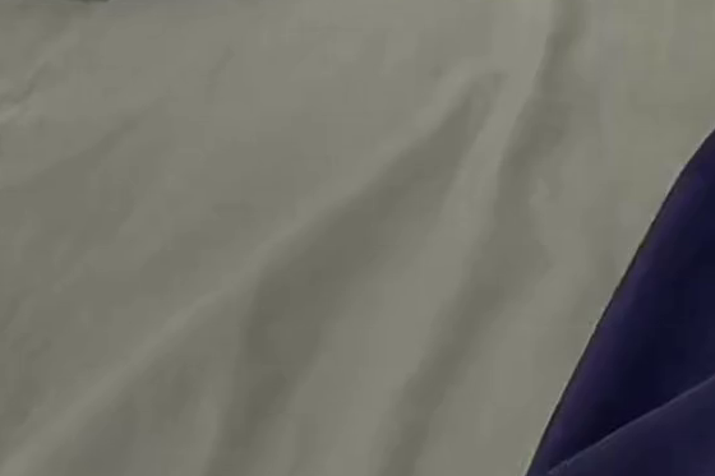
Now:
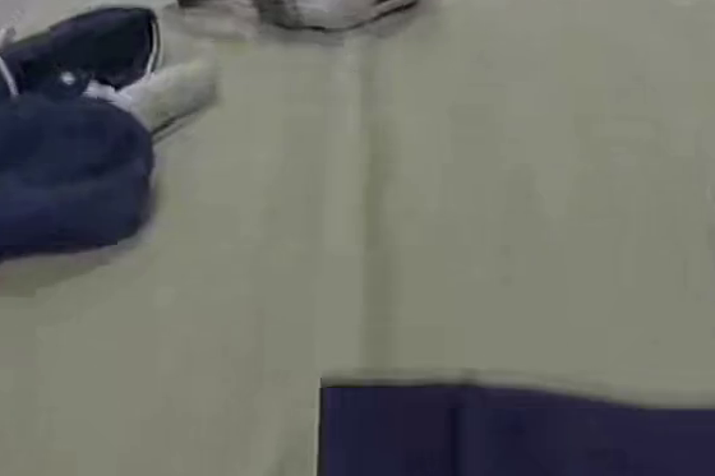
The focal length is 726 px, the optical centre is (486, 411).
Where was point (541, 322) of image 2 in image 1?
[711, 54]
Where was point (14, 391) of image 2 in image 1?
[219, 38]
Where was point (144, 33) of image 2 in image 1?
out of view
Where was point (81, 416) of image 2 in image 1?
[281, 55]
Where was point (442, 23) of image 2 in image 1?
out of view
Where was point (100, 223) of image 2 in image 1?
out of view
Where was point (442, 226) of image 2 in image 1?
out of view
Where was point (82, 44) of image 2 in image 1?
out of view
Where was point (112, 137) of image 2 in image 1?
out of view
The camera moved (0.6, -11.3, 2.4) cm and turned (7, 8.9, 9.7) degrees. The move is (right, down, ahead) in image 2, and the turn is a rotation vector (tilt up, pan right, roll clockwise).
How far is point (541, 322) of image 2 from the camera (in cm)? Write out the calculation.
In image 1: (711, 54)
Lens distortion: too large to triangulate
Depth by eye ~ 34.8 cm
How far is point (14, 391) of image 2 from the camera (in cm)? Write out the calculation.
In image 1: (219, 38)
Lens distortion: too large to triangulate
Depth by eye ~ 29.3 cm
